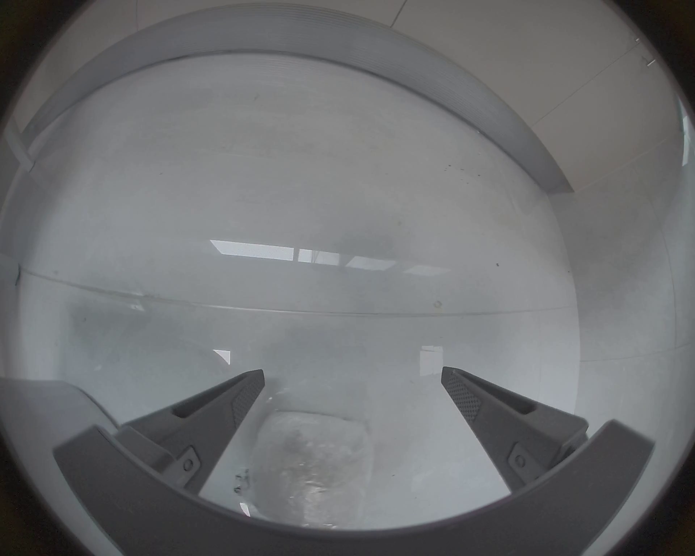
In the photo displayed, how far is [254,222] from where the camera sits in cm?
13.4

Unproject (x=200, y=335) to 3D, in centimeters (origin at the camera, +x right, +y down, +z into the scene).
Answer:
(-10.0, 3.9, 10.4)

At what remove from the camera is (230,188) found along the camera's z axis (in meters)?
0.134

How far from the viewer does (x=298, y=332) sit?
12.6 centimetres

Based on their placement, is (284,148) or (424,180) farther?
(424,180)

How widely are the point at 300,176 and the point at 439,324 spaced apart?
0.621 ft

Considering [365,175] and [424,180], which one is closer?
[365,175]

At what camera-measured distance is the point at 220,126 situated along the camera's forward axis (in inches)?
5.70

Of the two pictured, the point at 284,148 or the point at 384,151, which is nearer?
the point at 284,148

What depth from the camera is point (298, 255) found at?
14.0cm

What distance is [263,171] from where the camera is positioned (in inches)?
5.80

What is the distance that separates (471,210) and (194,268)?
0.325 metres

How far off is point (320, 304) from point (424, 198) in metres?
0.170

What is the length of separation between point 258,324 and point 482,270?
0.817 ft

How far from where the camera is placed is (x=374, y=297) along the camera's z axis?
151 millimetres

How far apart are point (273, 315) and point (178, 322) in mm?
70

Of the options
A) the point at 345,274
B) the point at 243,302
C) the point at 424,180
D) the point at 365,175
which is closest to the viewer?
the point at 243,302

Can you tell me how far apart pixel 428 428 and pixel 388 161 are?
28.3cm

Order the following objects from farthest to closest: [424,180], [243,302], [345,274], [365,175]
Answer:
1. [424,180]
2. [365,175]
3. [345,274]
4. [243,302]

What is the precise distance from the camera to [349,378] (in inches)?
5.03

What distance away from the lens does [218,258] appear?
0.394 feet

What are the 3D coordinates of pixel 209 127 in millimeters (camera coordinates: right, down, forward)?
(-152, -164, 139)

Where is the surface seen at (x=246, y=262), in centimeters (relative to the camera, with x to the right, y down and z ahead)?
(-7.4, -1.1, 12.6)
